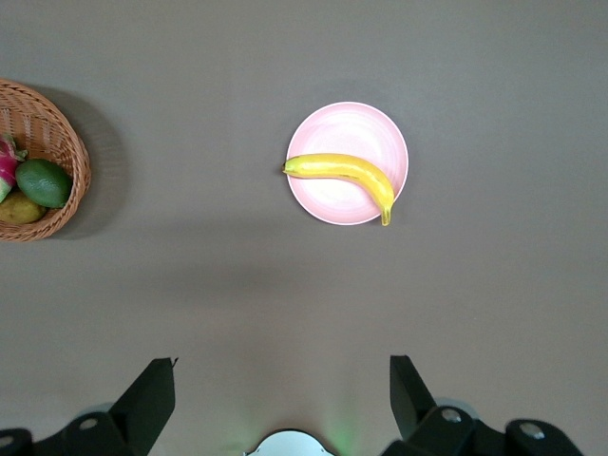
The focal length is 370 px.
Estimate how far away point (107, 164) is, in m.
0.623
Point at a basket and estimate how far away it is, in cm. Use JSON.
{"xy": [41, 130], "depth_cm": 59.6}
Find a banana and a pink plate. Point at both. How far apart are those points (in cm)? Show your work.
Banana: at (343, 166), depth ≈ 57.9 cm
Pink plate: at (353, 128), depth ≈ 60.4 cm
Difference across the image ≈ 7.0 cm
Depth difference = 60.4 - 57.9 = 2.5 cm
Total distance = sqrt(difference across the image^2 + depth difference^2) = sqrt(7.0^2 + 2.5^2) = 7.4 cm
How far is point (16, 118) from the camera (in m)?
0.580
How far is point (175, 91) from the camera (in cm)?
60.0
